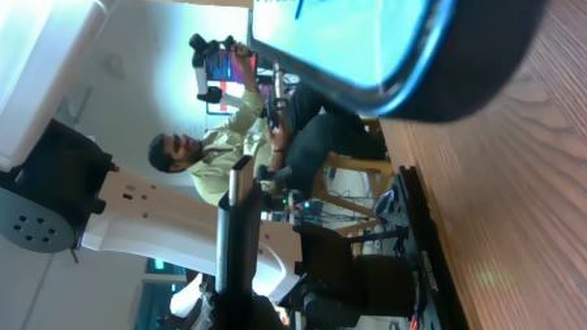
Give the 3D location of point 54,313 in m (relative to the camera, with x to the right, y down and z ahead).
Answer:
(-2.278, 1.421, 3.808)

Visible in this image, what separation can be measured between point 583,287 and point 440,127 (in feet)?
0.764

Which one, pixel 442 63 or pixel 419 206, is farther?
pixel 419 206

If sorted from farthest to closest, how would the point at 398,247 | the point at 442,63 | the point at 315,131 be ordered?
the point at 315,131
the point at 398,247
the point at 442,63

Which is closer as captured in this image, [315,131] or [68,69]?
[68,69]

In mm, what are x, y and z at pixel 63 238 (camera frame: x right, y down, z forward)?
(-186, 59, 323)

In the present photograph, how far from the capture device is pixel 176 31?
11.558ft

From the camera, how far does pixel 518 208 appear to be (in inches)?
13.70

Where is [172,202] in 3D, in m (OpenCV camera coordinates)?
(-0.110, 0.034, 0.376)

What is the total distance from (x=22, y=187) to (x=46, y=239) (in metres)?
0.052

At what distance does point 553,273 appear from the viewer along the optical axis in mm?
308

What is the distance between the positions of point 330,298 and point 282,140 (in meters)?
1.508

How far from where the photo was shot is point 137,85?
375.5 cm

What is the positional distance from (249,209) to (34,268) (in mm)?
4672

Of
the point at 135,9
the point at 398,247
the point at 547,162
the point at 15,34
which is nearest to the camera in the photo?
the point at 15,34

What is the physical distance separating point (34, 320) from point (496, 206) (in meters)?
4.428

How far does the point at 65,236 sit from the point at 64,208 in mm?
25

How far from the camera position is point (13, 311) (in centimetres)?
354.6

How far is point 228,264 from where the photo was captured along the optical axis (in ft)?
0.283

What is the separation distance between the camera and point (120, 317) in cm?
411.5

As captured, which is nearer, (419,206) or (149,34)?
(419,206)

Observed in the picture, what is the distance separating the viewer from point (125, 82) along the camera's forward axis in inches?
147.68

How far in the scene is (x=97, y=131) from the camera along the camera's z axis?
12.883 ft
